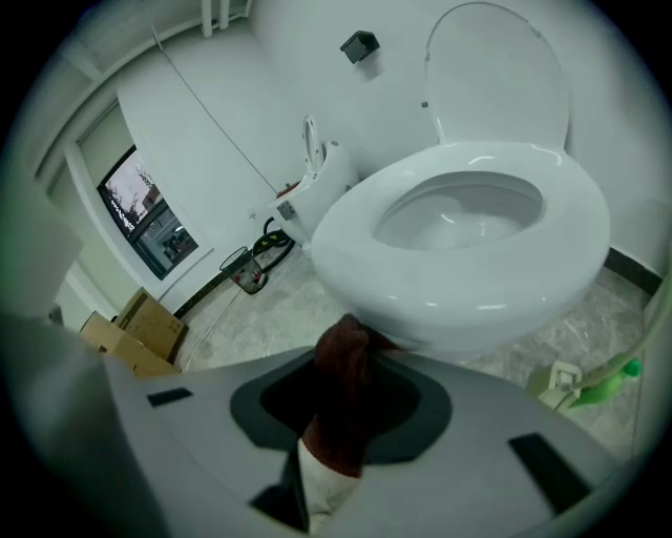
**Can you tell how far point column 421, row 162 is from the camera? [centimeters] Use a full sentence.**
The distance from the camera to point column 421, row 162 is 28.8cm.

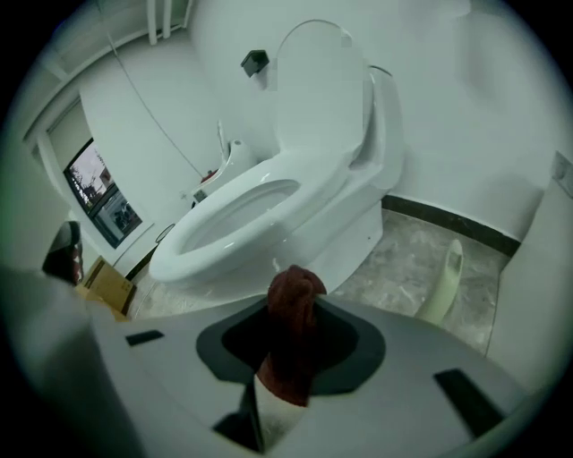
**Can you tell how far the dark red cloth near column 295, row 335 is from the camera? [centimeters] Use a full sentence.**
The distance from the camera to the dark red cloth near column 295, row 335 is 7.9cm.

